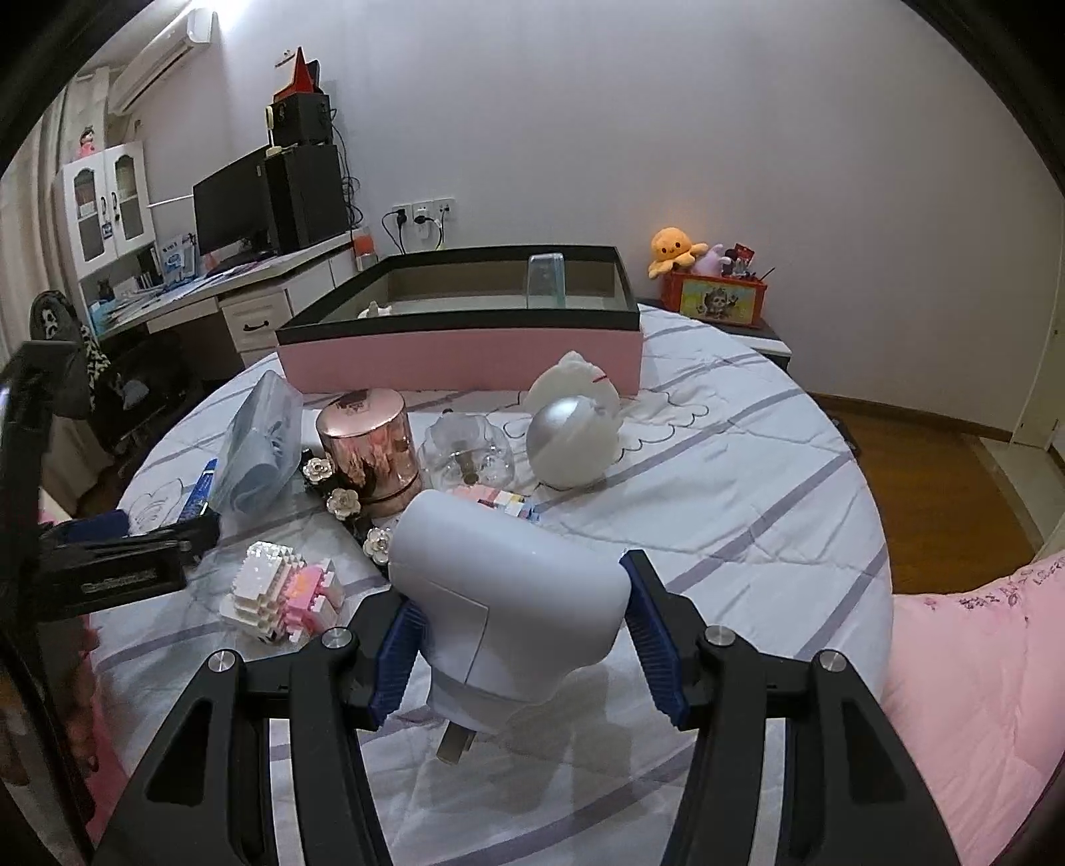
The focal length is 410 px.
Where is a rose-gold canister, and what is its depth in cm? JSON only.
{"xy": [369, 446], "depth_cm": 17.4}
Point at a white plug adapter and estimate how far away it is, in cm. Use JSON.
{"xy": [506, 599], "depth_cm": 8.0}
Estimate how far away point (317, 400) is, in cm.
28.6
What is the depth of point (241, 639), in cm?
13.1
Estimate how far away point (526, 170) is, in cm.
110.7
